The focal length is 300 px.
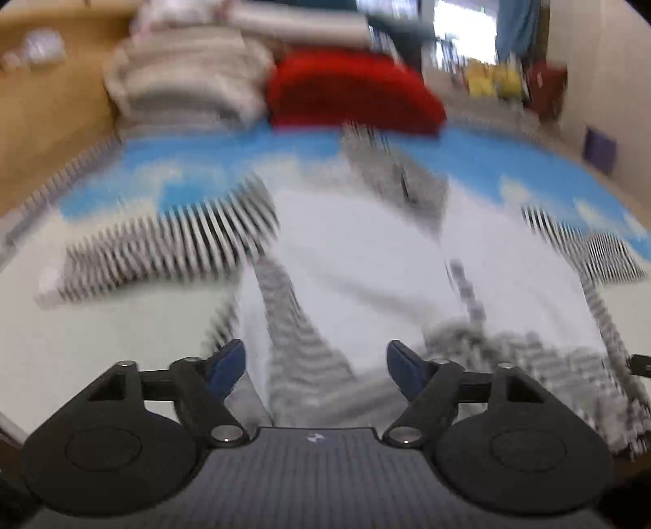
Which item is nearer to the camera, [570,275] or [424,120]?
[570,275]

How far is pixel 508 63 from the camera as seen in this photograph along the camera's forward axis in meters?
1.340

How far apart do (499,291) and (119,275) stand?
1.701ft

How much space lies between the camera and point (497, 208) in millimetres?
528

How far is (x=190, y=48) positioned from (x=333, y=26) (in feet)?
1.538

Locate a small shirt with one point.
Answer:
[358,261]

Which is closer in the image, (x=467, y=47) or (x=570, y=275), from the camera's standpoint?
(x=570, y=275)

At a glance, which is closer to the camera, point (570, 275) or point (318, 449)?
point (318, 449)

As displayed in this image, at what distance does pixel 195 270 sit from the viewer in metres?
0.375

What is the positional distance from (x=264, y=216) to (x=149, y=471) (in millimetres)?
431

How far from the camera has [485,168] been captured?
740mm

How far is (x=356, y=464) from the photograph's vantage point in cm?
5.1

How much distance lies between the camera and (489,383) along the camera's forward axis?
7.9 cm

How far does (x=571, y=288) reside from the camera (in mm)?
364

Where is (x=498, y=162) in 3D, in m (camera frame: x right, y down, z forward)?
(0.570, -0.349, 0.799)

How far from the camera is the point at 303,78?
762 millimetres

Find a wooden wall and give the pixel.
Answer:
(45,122)

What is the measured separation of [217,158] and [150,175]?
173mm

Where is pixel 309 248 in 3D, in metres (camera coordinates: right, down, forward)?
(-0.012, -0.032, 0.413)

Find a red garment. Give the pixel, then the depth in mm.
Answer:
[350, 94], 801 mm
